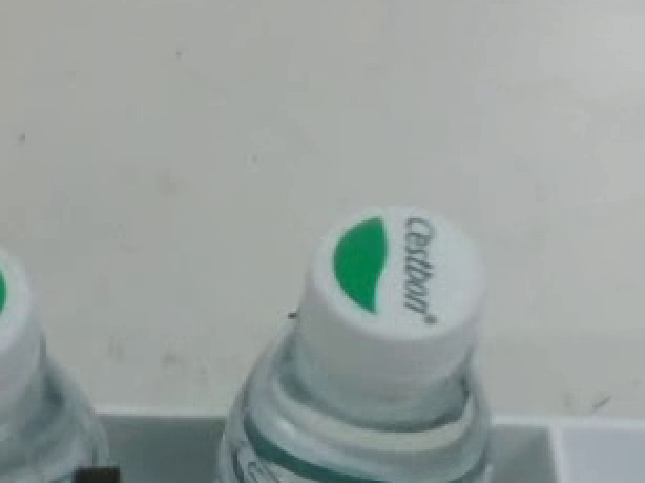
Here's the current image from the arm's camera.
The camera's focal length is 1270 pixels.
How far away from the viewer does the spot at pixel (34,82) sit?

~56.0 cm.

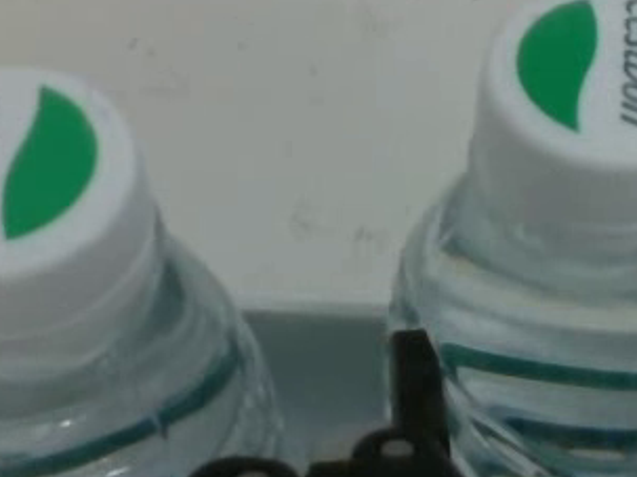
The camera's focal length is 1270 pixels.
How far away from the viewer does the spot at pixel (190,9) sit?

~44.9 cm.

